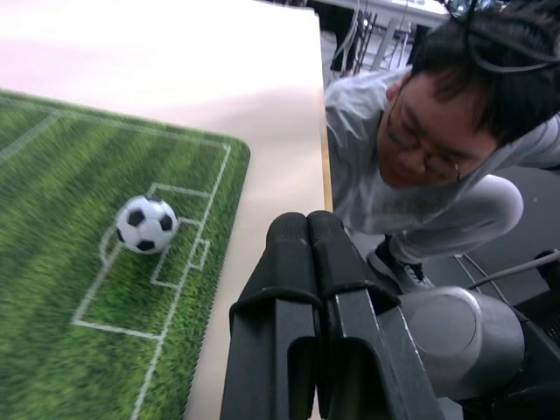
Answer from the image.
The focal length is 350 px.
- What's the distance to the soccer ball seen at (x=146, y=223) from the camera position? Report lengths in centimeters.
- Looks like 13.0 centimeters.
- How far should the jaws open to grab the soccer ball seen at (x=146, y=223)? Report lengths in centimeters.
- About 2.2 centimeters, judging by the image.
